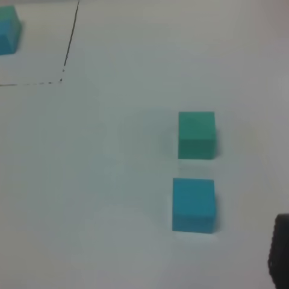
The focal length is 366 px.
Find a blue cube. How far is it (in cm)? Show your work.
Position in the image: (193, 203)
Opposite edges: (193, 232), (194, 179)
Size in the image = sqrt((194 - 193)**2 + (232 - 179)**2) = 53 px
Physical size ~ 5.4 cm
Distance from the camera = focal length * physical size / size in the image = 366 * 5.4 / 53 = 37.3 cm
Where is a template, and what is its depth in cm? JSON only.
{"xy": [38, 60], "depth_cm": 59.0}
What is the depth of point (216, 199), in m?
0.401
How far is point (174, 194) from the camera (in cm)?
36.8
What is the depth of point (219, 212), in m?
0.390
